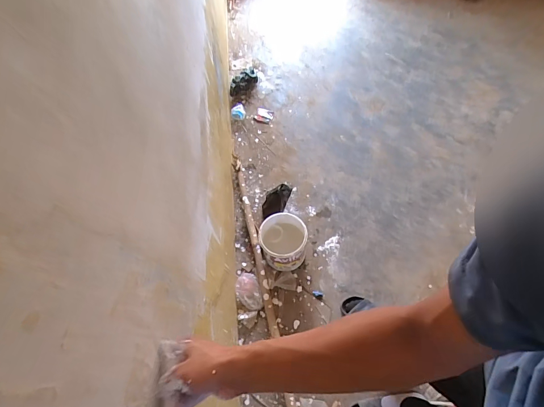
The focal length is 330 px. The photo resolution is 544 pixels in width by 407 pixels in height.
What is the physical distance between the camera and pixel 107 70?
45.2 cm

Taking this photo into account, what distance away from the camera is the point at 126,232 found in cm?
43.6

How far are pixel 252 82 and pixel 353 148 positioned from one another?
2.164ft

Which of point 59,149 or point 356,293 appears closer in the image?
point 59,149

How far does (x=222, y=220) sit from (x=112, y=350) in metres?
0.796

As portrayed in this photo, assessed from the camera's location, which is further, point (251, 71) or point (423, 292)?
point (251, 71)

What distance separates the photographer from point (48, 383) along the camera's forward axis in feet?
0.899

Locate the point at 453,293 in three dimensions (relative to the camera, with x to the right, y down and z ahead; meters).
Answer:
(0.164, 0.081, 0.295)

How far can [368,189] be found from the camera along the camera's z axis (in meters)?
1.518

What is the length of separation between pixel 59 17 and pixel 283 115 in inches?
56.71

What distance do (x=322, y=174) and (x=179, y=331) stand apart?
3.611 ft

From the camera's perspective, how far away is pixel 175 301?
1.974 ft

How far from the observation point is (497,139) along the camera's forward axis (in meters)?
1.609

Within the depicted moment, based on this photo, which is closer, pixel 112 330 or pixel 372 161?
pixel 112 330

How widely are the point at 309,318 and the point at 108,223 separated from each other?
1.018 m

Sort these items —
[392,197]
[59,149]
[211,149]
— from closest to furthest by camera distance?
[59,149] < [211,149] < [392,197]

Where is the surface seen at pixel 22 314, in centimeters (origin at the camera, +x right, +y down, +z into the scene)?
(-19.7, 8.8, 25.7)

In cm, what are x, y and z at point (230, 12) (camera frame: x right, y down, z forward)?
(-26.3, -120.2, 204.8)

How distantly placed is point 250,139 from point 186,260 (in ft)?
3.522

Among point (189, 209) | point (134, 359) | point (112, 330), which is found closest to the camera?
point (112, 330)

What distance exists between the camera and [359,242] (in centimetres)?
139.2

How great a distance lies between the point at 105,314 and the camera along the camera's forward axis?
1.197 feet

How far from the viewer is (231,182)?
4.957 ft
